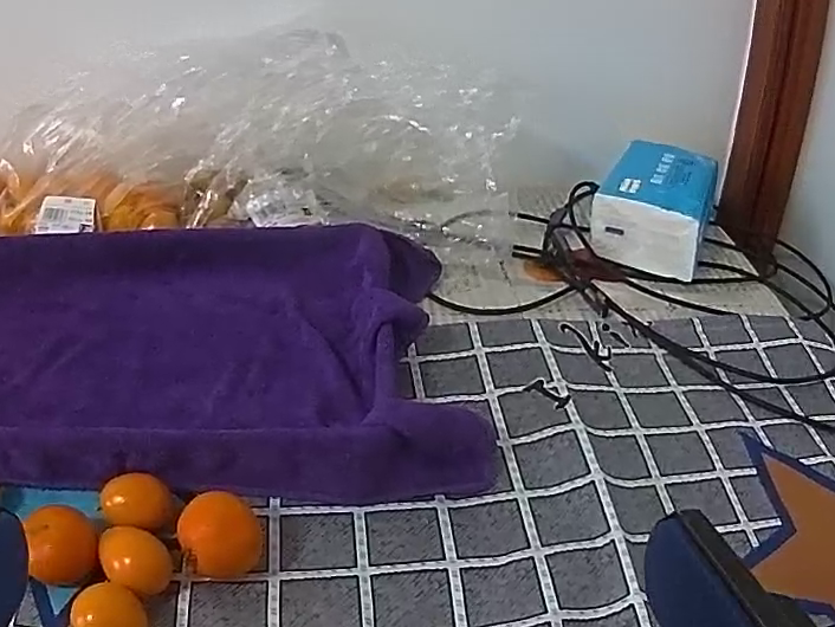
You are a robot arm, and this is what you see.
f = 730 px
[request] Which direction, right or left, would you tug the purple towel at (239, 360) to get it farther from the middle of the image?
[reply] Left.
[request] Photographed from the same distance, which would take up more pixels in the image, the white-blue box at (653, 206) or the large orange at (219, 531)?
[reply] The white-blue box.
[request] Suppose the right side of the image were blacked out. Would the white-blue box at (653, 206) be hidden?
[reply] Yes.
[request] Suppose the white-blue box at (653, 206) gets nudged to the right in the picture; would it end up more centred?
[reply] No.
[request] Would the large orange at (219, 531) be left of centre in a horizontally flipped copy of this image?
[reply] No.
